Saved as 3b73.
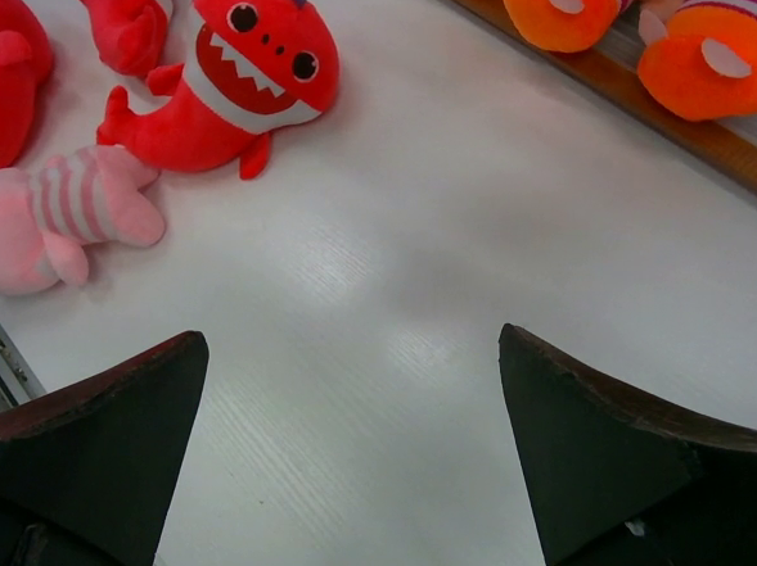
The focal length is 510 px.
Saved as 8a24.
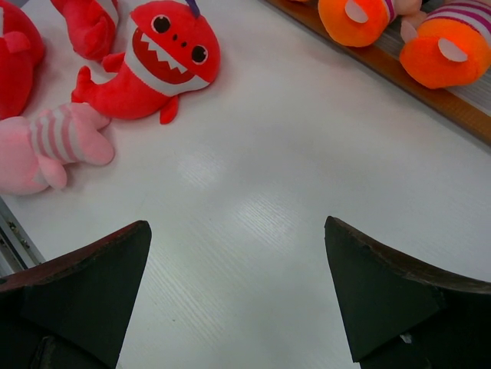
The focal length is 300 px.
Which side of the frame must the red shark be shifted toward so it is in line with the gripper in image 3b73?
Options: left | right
right

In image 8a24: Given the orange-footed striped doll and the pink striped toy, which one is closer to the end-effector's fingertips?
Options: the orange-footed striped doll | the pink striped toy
the orange-footed striped doll

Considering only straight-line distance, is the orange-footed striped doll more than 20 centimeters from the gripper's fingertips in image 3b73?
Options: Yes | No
Yes

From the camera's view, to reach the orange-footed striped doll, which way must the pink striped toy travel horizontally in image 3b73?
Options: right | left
right

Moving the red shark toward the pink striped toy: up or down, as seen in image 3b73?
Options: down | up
down

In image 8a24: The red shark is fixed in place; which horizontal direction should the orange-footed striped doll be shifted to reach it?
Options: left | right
left

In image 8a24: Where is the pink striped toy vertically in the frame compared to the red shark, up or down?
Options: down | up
down

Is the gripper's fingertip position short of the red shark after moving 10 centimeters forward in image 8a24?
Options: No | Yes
Yes

